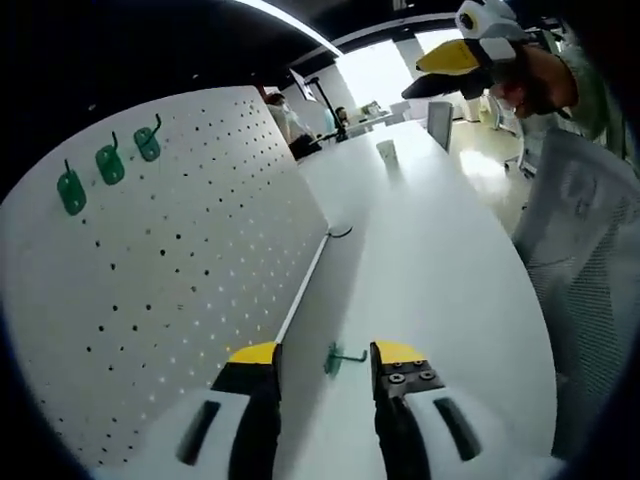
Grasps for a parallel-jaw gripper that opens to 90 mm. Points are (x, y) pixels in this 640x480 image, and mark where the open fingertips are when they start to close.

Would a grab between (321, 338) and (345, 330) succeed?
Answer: No

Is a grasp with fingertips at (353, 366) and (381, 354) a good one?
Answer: No

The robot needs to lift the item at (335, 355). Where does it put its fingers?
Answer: [[324, 357], [349, 348]]

